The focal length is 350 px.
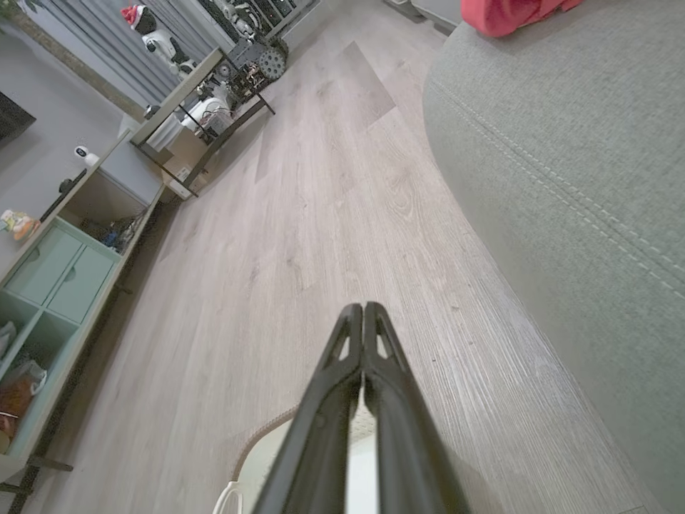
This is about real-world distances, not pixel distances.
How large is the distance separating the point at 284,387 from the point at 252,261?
58.1cm

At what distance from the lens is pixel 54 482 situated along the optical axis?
4.327 ft

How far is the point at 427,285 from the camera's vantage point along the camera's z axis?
0.711 m

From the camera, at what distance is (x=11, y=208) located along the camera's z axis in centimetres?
196.7

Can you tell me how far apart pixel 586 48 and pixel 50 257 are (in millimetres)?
1970

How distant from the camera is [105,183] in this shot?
2.117 m

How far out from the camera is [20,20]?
8.088 feet

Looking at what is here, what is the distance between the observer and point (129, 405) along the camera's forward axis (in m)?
1.268

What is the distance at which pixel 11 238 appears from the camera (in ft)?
6.200

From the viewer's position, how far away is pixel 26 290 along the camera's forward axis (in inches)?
57.09

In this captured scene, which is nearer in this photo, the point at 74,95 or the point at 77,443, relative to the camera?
the point at 77,443

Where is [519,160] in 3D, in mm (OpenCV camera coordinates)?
(130, -71, 255)

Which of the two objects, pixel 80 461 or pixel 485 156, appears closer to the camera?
pixel 485 156

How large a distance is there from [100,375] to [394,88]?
1.756 m

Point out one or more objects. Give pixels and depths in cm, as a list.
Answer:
- low cabinet [48, 271]: 155.7 cm

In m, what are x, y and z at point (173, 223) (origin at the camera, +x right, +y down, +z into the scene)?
(-1.096, -0.219, 2.384)

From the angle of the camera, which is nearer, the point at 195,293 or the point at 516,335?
the point at 516,335

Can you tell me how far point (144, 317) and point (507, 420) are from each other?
166.0cm
